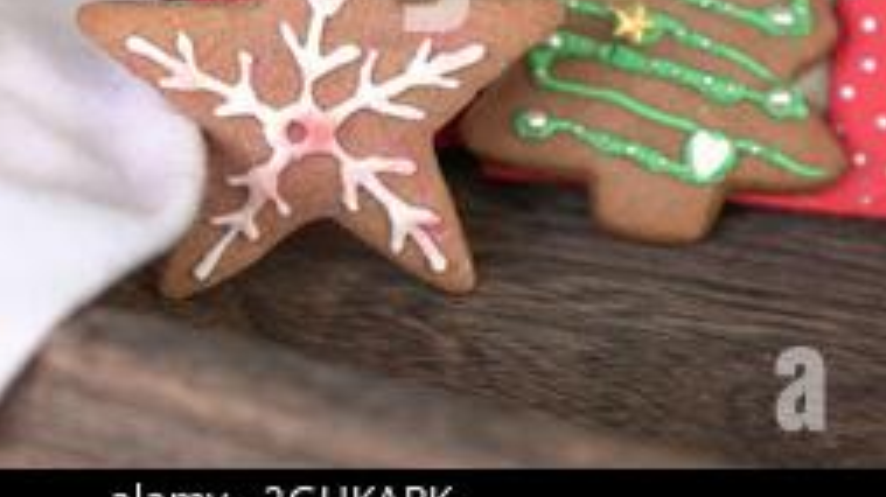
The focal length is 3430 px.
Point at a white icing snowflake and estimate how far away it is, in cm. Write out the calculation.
Location: (313, 117)
Endpoints: (134, 36), (446, 260)
Apparent span = √((446 − 134)² + (260 − 36)²) = 384 px
Actual span ≈ 7.9 cm
Distance from the camera = focal length × actual span / apparent span = 3430 × 7.9 / 384 = 70.6 cm
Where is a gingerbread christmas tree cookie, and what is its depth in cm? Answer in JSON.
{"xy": [667, 19], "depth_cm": 74.6}
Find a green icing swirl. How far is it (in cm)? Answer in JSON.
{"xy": [635, 61], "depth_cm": 74.6}
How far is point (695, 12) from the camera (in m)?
0.746
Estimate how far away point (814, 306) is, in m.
0.712
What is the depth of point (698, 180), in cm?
73.5
